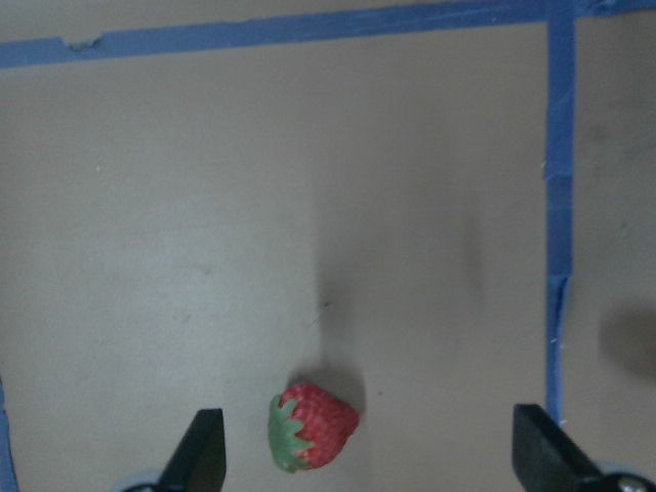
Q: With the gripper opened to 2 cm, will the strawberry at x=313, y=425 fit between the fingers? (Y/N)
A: N
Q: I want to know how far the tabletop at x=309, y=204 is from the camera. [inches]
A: Approximately 7.5 in.
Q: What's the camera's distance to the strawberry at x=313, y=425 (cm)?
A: The camera is 17.9 cm from the strawberry at x=313, y=425.
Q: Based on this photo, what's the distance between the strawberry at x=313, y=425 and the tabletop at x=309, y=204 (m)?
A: Straight line: 0.085 m.
